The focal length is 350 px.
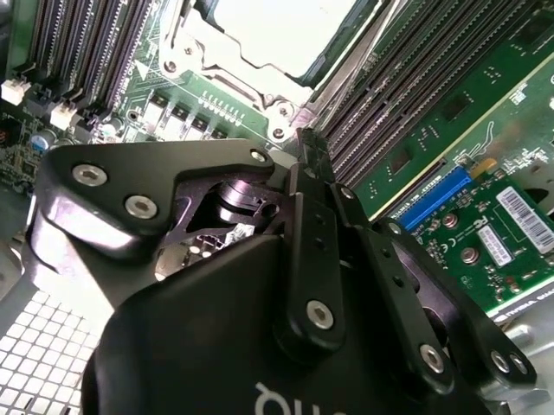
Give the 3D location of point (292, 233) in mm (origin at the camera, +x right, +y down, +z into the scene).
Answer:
(4, 7, 90)

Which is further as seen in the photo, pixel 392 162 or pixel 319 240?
pixel 392 162

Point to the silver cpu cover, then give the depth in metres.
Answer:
[213, 55], 0.139 metres

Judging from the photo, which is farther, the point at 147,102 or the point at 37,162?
the point at 37,162

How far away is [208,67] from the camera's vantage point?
0.467ft

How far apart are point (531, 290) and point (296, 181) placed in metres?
0.090

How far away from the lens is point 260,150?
0.124 m

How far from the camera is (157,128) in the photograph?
16.4 cm

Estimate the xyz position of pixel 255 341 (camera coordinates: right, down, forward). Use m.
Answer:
(-0.004, 0.025, 0.064)

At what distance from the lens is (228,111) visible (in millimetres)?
158

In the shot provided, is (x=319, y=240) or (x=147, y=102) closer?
(x=319, y=240)

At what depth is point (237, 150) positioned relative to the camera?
0.376ft

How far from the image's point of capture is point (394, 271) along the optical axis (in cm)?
9.3

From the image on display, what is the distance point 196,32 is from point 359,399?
0.436 feet

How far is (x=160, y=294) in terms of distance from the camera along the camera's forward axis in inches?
2.48

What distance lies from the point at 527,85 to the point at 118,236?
168 mm

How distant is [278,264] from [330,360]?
0.082ft

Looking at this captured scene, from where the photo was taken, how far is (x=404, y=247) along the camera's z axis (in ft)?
0.382
